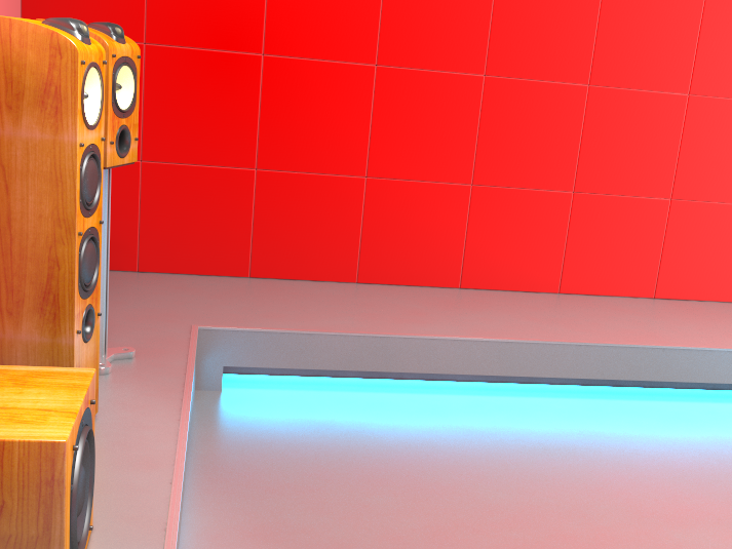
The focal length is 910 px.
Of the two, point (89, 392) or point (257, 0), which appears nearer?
point (89, 392)

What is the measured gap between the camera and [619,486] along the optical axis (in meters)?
2.95

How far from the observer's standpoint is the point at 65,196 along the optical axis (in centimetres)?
217

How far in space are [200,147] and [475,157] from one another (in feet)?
4.10

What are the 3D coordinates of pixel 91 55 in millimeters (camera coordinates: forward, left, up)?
(2193, 656, 524)

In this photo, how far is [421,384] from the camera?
12.3 feet

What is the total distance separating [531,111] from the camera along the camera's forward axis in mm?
4197

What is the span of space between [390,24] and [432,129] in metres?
0.50

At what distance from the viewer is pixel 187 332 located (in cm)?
331

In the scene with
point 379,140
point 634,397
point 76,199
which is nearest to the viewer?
point 76,199

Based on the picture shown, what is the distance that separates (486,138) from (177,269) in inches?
60.5

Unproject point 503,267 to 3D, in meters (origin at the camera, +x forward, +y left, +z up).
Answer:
(4.36, -0.66, 0.03)

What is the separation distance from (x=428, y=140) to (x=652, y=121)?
1082 millimetres

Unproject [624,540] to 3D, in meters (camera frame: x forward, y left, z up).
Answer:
(2.61, -0.74, -0.77)

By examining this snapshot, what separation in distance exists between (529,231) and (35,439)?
3155 millimetres

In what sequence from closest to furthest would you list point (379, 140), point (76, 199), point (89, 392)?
point (89, 392) → point (76, 199) → point (379, 140)

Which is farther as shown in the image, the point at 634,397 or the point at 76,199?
the point at 634,397

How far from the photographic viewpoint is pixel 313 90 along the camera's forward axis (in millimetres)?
4034

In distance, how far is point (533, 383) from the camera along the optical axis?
12.7ft

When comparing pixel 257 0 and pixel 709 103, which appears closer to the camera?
pixel 257 0

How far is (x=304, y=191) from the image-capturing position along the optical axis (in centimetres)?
413

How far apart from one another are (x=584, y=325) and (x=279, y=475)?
1.67 metres

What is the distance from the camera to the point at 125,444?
2.36 m
